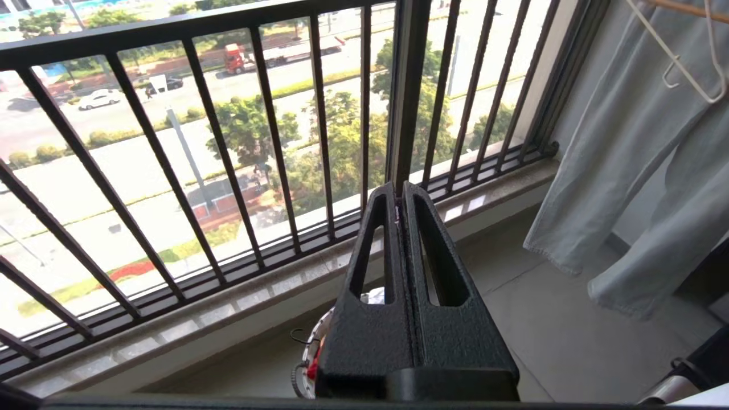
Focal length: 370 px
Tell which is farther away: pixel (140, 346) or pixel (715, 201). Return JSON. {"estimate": "pixel (140, 346)"}
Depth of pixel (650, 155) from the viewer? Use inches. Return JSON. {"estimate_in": 32}
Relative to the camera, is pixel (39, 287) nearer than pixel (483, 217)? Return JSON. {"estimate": true}
